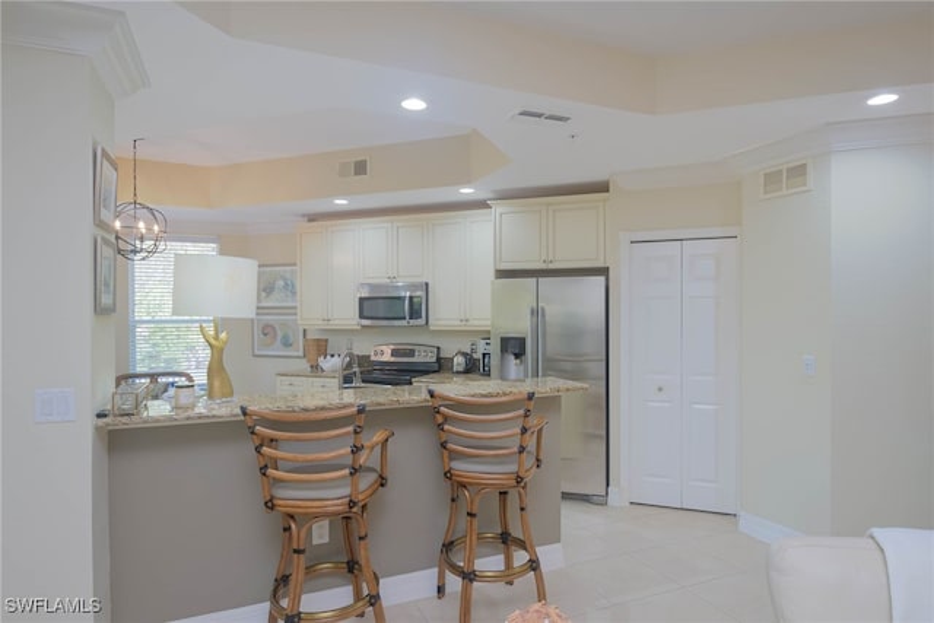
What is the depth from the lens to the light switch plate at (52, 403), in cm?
183.3
